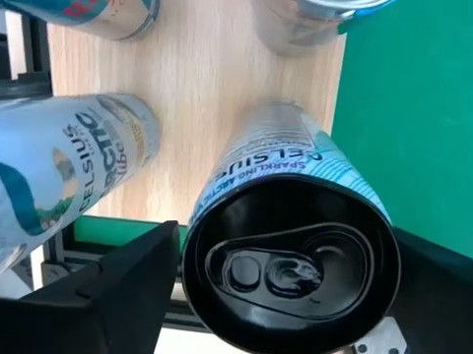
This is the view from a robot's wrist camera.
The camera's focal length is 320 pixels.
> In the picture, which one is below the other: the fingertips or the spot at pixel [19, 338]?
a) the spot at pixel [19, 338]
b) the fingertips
a
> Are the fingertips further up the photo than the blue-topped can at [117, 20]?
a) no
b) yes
a
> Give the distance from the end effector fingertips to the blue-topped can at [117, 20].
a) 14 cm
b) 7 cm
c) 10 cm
a
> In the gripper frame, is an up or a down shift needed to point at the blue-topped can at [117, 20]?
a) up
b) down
a
